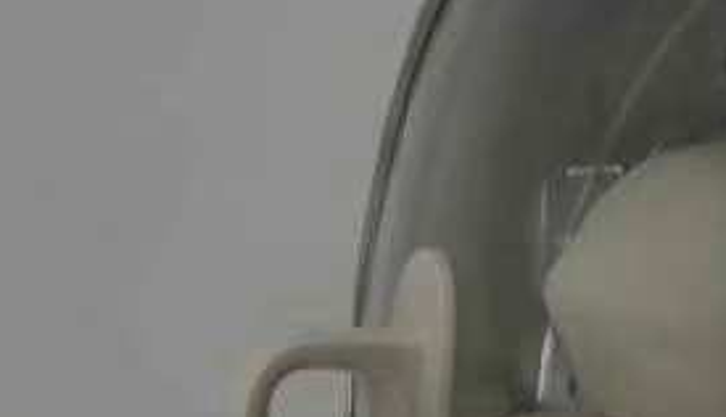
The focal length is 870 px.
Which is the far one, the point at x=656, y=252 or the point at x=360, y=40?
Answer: The point at x=360, y=40
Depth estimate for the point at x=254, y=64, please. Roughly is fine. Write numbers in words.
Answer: Fifty-two centimetres
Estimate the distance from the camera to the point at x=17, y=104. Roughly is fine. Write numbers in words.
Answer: Forty-eight centimetres
